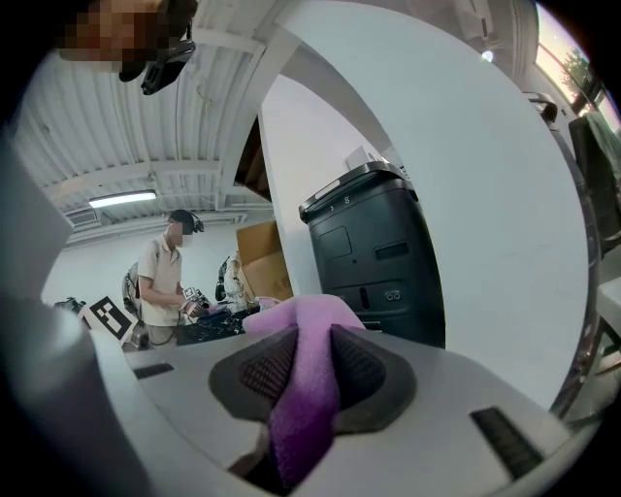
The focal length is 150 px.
**For my depth test, please say which of point (226, 309) and point (291, 182) is the farther object.**
point (291, 182)

**For my depth test, please say which of point (258, 229) and point (350, 300) is the farther object.**
point (258, 229)

**For my depth test, please say which of point (336, 126) and point (393, 224) is the farther object.**
point (336, 126)

**Tell me the distance from the camera to point (389, 285). Answer in cm.**
48.4

